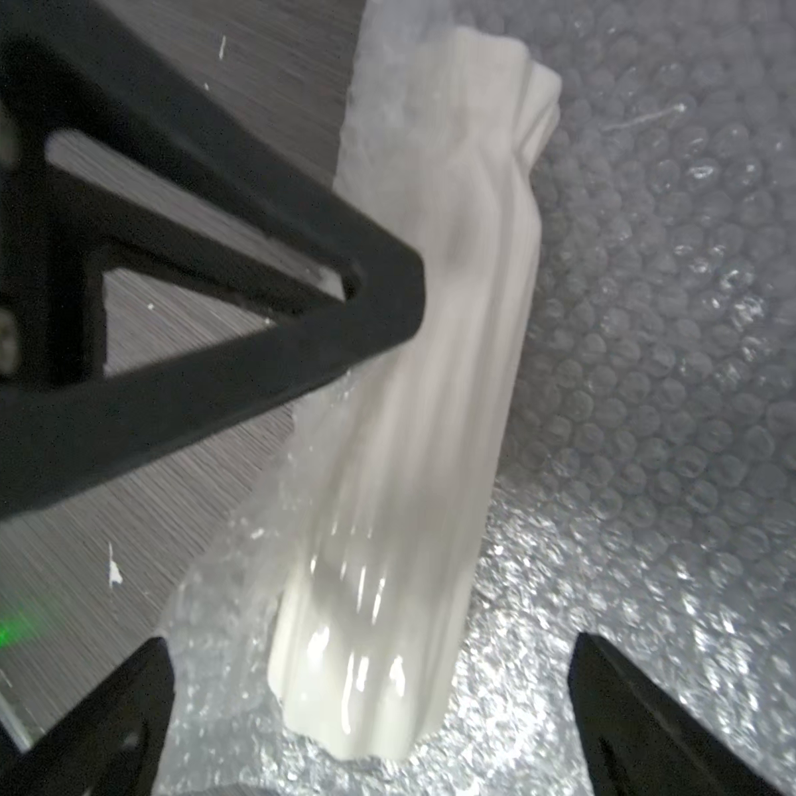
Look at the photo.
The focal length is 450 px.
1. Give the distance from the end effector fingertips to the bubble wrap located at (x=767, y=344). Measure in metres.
0.139 meters
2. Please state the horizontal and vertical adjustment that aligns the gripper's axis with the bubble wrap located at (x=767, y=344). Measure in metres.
0.115 meters right, then 0.042 meters up
